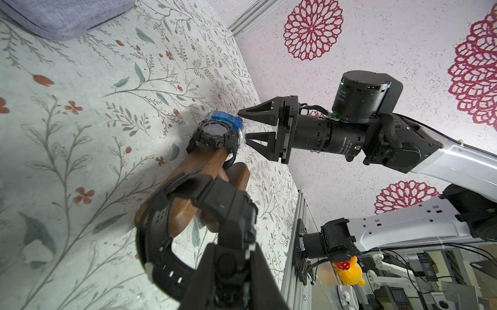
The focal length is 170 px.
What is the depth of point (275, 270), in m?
0.354
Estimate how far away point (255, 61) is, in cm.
79.2
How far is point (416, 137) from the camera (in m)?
0.238
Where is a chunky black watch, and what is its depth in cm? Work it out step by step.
Location: (216, 133)
Edge pixels: (194, 132), (237, 150)
Size in pixels = sqrt((237 - 194)**2 + (150 - 132)**2) = 47 px
Actual size ~ 6.2 cm
Distance = focal length * actual size / size in pixels = 170 * 6.2 / 47 = 22.4 cm
